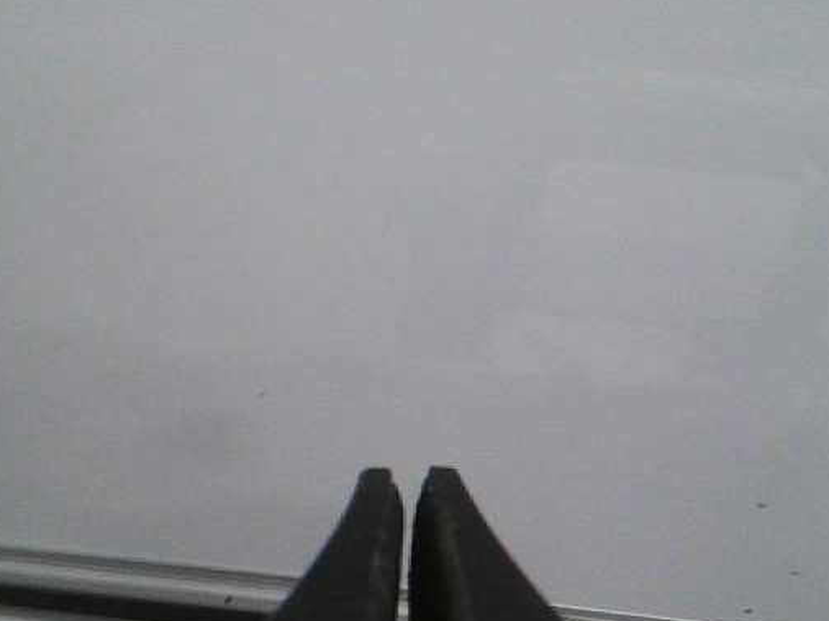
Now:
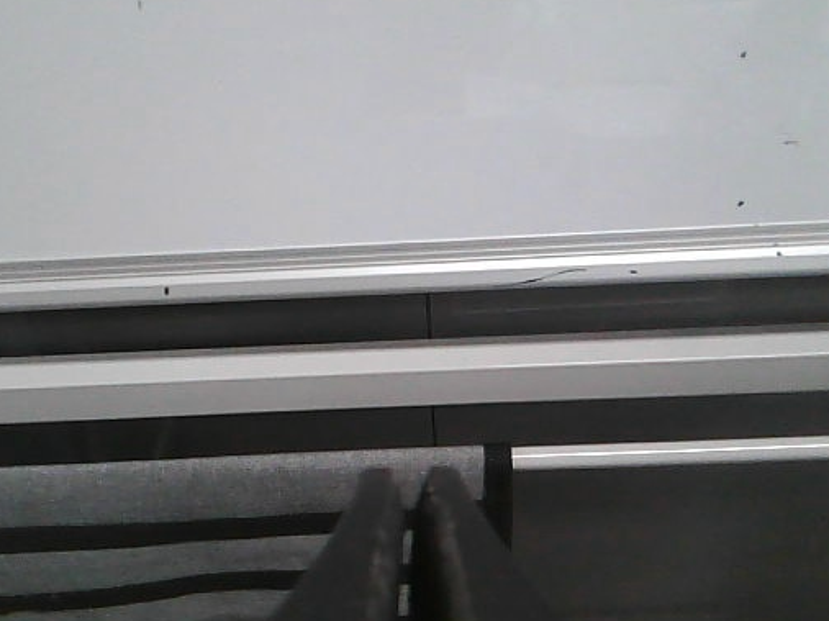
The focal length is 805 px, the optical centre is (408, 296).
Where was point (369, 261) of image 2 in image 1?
hidden
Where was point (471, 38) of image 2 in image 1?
[531, 456]
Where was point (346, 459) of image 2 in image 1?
out of view
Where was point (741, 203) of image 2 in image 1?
[749, 611]
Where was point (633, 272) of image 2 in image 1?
out of view
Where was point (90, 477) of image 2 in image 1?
out of view
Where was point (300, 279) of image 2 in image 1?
hidden
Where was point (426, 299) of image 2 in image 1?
out of view
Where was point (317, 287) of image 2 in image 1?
hidden
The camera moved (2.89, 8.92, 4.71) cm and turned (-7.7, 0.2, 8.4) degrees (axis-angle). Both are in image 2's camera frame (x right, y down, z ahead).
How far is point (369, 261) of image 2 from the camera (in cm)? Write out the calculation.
Same point in image 1: hidden, so can't triangulate
Depth ≈ 29.0 cm
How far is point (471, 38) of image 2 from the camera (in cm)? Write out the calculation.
Same point in image 1: (531, 456)
Lens distortion: small
With the camera's turn undone = (531, 456) rotated by (7.7, -0.2, -8.4) degrees = (540, 327)
Shift in y = 327 - 38 = 289 px
Pixels from centre = 327 - 296 = 31 px
Depth = (focal length · move down - pixels from centre · move ahead) / shift = (805 · 8.92 - 31 · 4.71) / 289 = (7180.6 - 146.01) / 289 = 7034.59 / 289 = 24.3 cm
